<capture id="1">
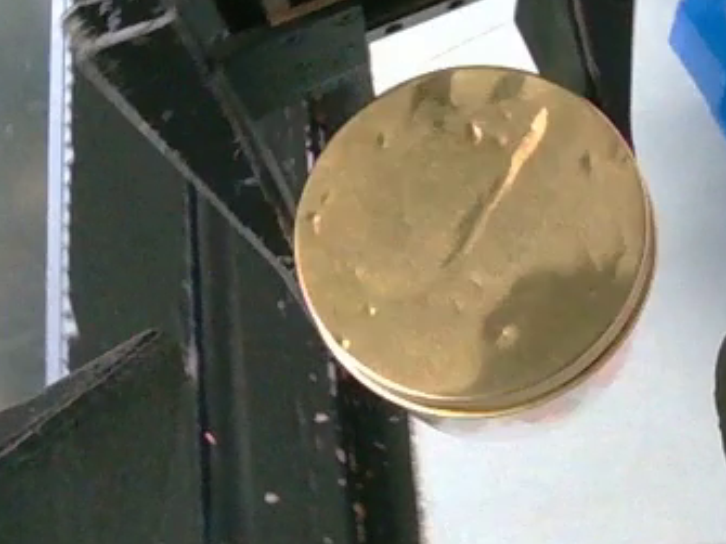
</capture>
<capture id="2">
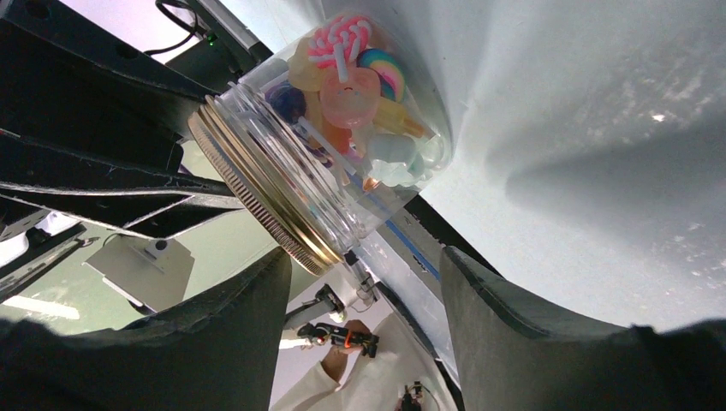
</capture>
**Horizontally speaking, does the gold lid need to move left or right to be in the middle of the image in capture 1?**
left

